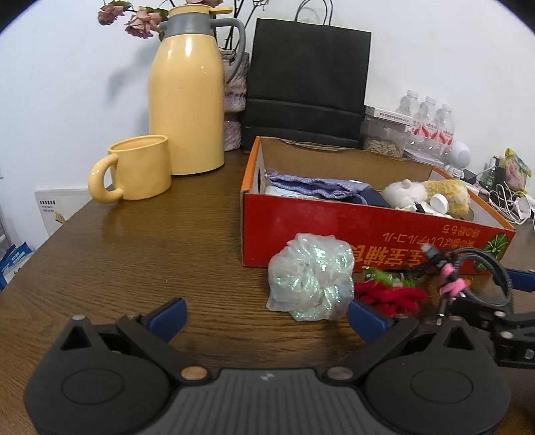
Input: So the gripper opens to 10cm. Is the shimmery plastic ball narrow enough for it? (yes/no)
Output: Yes.
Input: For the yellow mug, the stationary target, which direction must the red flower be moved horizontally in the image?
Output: left
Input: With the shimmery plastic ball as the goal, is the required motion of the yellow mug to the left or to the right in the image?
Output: right
